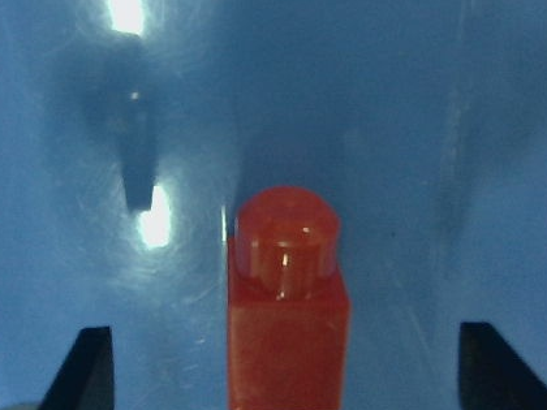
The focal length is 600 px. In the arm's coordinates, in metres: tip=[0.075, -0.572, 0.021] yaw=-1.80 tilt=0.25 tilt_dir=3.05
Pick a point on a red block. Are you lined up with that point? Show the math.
Red block: pixel (288, 296)
Where the gripper would land: (282, 342)
Gap right in the picture ~ 0.001 m
Gap up in the picture ~ 0.016 m
Picture right, in the arm's axes = (cos(yaw), sin(yaw)) = (cos(-1.80), sin(-1.80)) = (-0.227, -0.974)
Picture up, in the arm's axes = (-sin(yaw), cos(yaw)) = (0.974, -0.227)
Move = gap right * picture right + gap up * picture up = 0.001 * (-0.227, -0.974) + 0.016 * (0.974, -0.227) = (0.015, -0.005) m
Goal = tip + move = (0.075, -0.572) + (0.015, -0.005) = (0.090, -0.577) m
Distance to move = sqrt(0.015**2 + (-0.005)**2) = 0.016 m
Lined up (within 0.02 m)? 0.016 < 0.02, so yes
